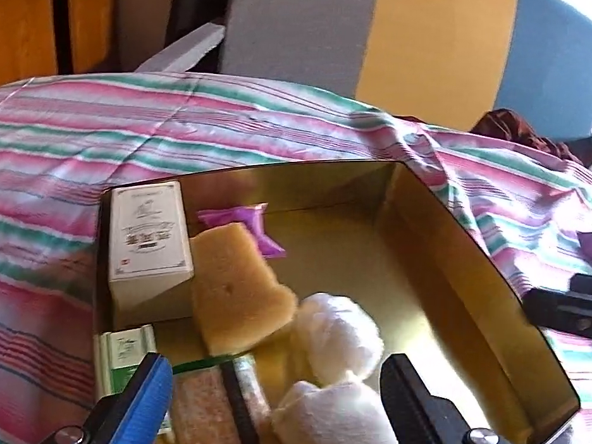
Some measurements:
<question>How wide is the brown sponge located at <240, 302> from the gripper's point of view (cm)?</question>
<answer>5.3</answer>
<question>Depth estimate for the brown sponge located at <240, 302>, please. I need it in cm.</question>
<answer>22.2</answer>
